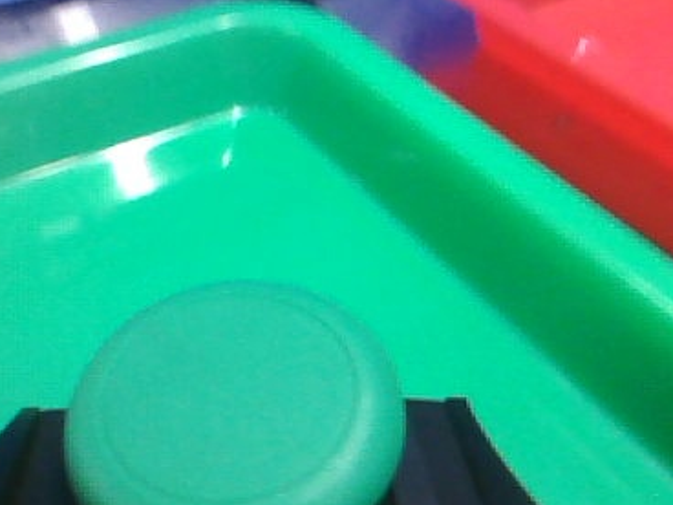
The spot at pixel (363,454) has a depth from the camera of 93 millimetres.
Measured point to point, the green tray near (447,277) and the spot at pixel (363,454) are 155 millimetres apart.
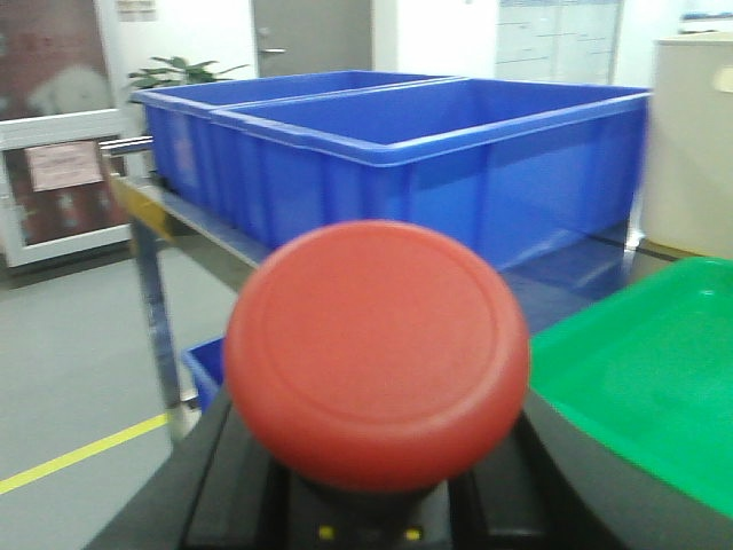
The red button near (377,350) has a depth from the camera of 74 millimetres.
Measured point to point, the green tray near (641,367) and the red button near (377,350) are 426 millimetres apart.
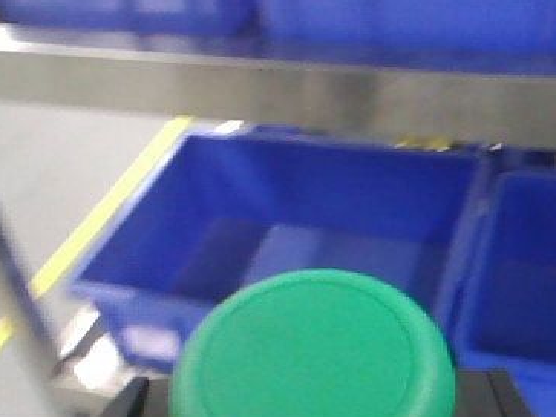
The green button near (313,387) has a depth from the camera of 96 millimetres.
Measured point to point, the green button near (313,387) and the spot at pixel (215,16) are 568 millimetres apart.
